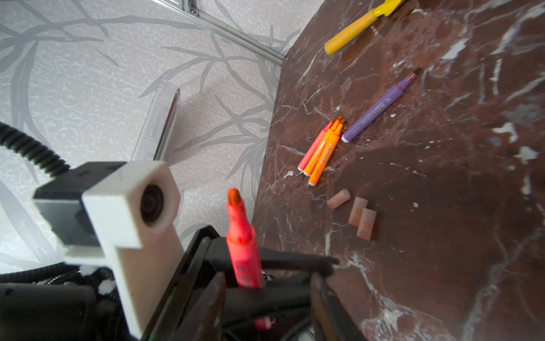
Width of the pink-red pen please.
0.6 in

